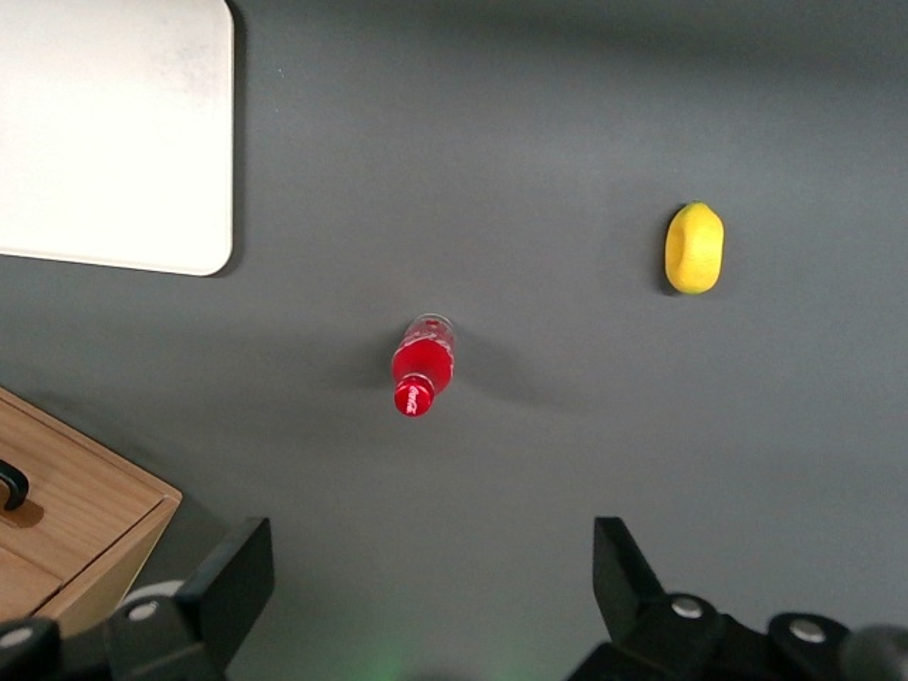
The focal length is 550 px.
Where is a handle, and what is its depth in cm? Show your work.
Location: (14, 478)
Edge pixels: (12, 465), (18, 506)
Apparent size = √((18 − 12)² + (506 − 465)²) = 41 px
Real size ≈ 3.7 cm
Distance from the camera = focal length × real size ÷ apparent size = 550 × 3.7 ÷ 41 = 49.6 cm
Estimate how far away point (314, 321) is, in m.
0.58
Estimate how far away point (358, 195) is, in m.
0.55
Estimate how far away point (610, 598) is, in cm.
12.1
